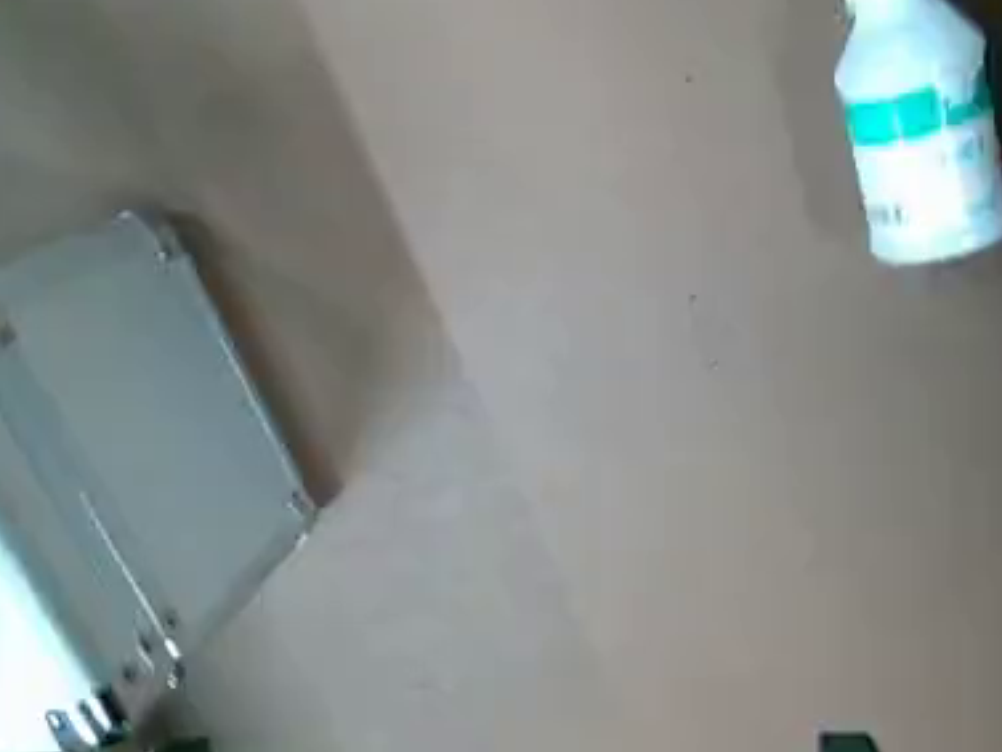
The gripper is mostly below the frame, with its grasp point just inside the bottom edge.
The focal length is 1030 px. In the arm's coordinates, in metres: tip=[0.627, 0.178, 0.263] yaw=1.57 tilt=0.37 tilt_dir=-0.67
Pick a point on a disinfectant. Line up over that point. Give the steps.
Disinfectant: at (912, 81)
Spot straight below the gripper: (722, 264)
Error right in the image ≈ 0.059 m
Error up in the image ≈ 0.073 m
Image right, in the arm's axes = (cos(yaw), sin(yaw)) = (cos(1.57), sin(1.57)) = (0.001, 1.000)
Image up, in the arm's axes = (-sin(yaw), cos(yaw)) = (-1.000, 0.001)
Move = error right × image right + error up × image up = 0.059 × (0.001, 1.000) + 0.073 × (-1.000, 0.001) = (-0.073, 0.059) m
New position = tip + move = (0.627, 0.178) + (-0.073, 0.059) = (0.554, 0.237) m
Length of the move = √((-0.073)² + 0.059²) = 0.094 m
Lined up before moving (within 0.02 m)? 0.094 ≥ 0.02, so no
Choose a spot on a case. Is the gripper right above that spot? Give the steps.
Case: at (14, 479)
Spot straight below the gripper: (722, 264)
Error right in the image ≈ -0.207 m
Error up in the image ≈ -0.043 m
Image right, in the arm's axes = (cos(yaw), sin(yaw)) = (cos(1.57), sin(1.57)) = (0.001, 1.000)
Image up, in the arm's axes = (-sin(yaw), cos(yaw)) = (-1.000, 0.001)
Move = error right × image right + error up × image up = -0.207 × (0.001, 1.000) + (-0.043) × (-1.000, 0.001) = (0.043, -0.207) m
New position = tip + move = (0.627, 0.178) + (0.043, -0.207) = (0.670, -0.029) m
Length of the move = √(0.043² + (-0.207)²) = 0.211 m
Lined up (within 0.02 m)? 0.211 ≥ 0.02, so no
